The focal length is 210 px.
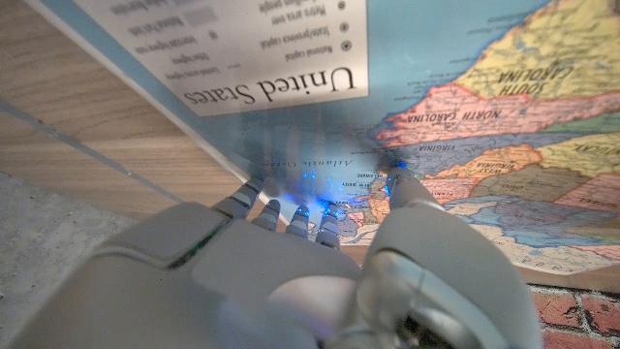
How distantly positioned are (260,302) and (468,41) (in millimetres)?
98

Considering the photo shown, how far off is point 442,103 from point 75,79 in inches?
7.74

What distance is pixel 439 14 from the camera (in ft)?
0.214

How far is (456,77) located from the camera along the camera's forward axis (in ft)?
0.265

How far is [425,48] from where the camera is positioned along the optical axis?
74mm

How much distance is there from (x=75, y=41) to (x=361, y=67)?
0.133 meters

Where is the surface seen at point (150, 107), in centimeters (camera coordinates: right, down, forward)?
(-10.3, -4.4, 13.6)

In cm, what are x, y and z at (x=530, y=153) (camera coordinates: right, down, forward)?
(11.1, -1.3, 11.0)

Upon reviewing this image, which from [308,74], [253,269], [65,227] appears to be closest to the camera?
[253,269]

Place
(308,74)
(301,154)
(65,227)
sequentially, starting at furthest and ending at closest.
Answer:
(65,227) → (301,154) → (308,74)

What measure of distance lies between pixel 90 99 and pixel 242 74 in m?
0.120

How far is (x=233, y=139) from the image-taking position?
13.0 cm

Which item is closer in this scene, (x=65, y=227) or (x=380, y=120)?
(x=380, y=120)

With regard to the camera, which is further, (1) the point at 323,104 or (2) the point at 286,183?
(2) the point at 286,183

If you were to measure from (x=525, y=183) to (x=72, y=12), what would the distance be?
0.786 feet

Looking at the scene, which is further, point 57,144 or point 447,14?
point 57,144

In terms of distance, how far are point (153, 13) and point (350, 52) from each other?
75 mm

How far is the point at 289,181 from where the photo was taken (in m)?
0.160

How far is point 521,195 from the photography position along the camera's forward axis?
0.142 meters

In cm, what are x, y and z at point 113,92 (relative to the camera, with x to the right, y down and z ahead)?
(-12.0, -4.9, 12.9)

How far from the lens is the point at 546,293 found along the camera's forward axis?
0.474 m

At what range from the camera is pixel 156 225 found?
0.219ft

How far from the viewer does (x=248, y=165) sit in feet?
0.496
